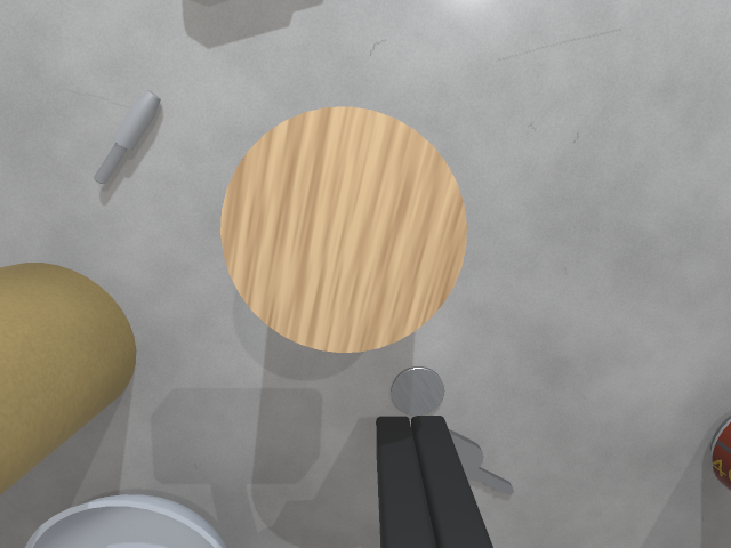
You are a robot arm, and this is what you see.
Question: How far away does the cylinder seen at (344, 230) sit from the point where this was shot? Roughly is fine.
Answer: The cylinder seen at (344, 230) sits about 81 mm away.

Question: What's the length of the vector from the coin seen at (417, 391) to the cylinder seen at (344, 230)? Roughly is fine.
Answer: Estimated: 103 mm.

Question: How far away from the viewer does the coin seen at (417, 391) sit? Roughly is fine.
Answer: 156 mm or so.

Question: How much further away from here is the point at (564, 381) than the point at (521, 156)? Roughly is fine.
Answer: Roughly 23 mm farther from the camera.

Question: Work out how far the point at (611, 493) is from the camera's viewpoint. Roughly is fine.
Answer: Somewhere near 173 mm.

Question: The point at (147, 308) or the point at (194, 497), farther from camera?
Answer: The point at (194, 497) sits farther back.

